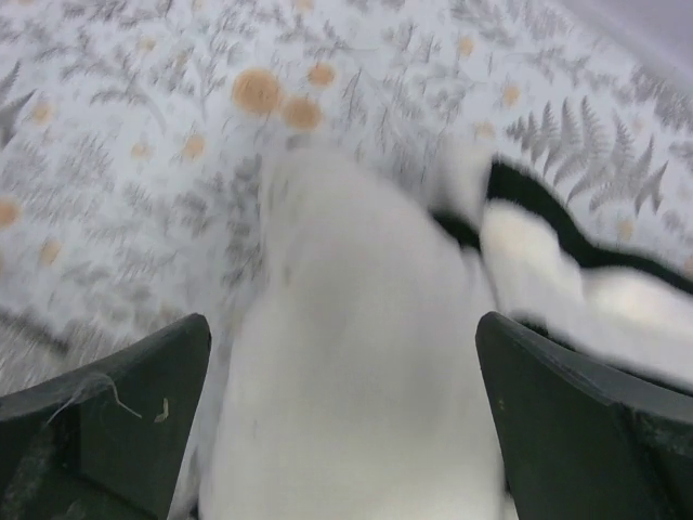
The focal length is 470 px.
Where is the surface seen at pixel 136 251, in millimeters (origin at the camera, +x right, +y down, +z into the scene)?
(-156, -6, 347)

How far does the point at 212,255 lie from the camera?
1.163ft

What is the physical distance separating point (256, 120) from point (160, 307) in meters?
0.163

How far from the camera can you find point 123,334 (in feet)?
1.103

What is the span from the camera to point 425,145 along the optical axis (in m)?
0.394

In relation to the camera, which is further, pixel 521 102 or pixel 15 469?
pixel 521 102

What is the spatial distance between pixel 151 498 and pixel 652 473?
0.099 metres

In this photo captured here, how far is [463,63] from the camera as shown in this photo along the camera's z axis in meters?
0.412

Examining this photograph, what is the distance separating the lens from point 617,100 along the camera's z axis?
1.407 feet

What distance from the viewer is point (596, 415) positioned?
7.9cm

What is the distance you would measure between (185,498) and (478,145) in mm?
356

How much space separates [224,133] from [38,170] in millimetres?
140

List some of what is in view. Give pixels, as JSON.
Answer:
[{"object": "pillow", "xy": [357, 326]}]

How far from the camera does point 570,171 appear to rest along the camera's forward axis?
0.409m

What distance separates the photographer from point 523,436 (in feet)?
0.363

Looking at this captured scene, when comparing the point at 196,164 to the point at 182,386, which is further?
the point at 196,164

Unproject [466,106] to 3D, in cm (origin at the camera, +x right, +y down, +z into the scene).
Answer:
(10.3, -13.2, 40.5)

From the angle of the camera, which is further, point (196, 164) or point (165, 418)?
point (196, 164)
